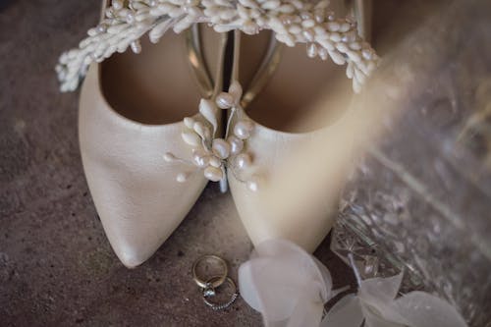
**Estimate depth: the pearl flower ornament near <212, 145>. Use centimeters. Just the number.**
46.9

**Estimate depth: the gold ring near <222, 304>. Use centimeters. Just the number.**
47.5

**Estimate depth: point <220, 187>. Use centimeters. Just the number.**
51.6

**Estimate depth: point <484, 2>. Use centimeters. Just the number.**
37.9

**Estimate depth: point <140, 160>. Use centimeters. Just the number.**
47.7

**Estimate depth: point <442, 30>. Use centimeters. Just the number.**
39.4

